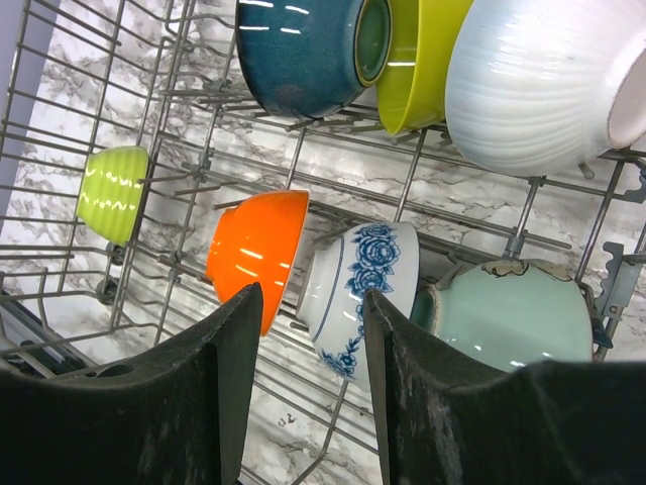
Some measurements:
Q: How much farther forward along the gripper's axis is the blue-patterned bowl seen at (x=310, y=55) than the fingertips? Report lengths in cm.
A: 16.4
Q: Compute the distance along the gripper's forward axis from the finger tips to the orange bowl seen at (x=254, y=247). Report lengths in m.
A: 0.089
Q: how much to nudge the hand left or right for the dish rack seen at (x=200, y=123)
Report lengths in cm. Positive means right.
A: -14.0
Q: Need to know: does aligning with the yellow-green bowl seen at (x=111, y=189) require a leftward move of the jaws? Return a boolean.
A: True
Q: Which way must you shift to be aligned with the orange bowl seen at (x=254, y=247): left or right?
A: left
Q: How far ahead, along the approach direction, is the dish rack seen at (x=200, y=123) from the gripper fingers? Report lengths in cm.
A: 32.8
